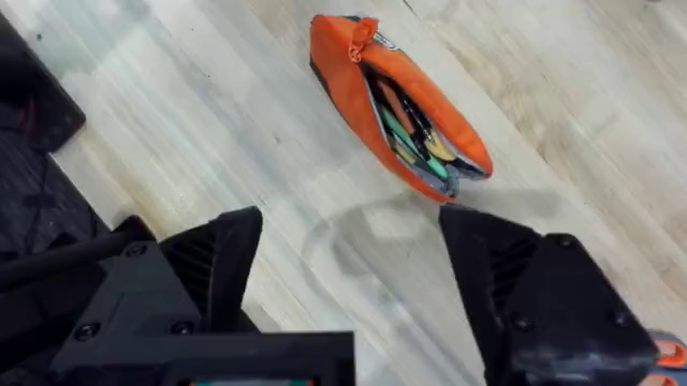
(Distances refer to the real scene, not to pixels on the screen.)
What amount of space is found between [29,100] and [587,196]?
0.663 meters

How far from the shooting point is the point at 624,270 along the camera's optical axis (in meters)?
0.422

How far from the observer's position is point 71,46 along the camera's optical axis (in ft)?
1.599

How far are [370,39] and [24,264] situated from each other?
364 mm

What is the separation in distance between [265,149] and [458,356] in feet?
1.075

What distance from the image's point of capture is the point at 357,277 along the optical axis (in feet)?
1.503

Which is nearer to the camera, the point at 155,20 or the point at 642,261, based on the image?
the point at 642,261

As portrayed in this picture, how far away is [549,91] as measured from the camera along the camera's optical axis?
0.421m

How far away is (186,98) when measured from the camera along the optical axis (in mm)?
472

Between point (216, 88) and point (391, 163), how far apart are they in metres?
0.231

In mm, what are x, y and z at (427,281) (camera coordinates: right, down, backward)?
(91, 108, -448)

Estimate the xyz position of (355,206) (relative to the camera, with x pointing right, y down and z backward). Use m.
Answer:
(0.009, 0.022, -0.454)

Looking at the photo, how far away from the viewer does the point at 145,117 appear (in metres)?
0.480

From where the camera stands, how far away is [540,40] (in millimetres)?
420

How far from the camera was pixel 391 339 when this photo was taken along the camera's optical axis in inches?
17.99

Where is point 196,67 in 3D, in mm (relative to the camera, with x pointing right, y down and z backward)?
(-181, -144, -469)

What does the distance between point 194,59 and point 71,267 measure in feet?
0.861

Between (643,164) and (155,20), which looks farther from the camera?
(155,20)

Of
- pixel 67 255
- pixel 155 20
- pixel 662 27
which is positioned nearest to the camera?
pixel 67 255

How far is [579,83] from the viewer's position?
41.7 cm

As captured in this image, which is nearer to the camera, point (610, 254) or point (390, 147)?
point (390, 147)

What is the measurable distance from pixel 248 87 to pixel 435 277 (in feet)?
1.015

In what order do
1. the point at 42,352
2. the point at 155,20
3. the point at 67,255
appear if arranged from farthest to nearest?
the point at 42,352
the point at 155,20
the point at 67,255
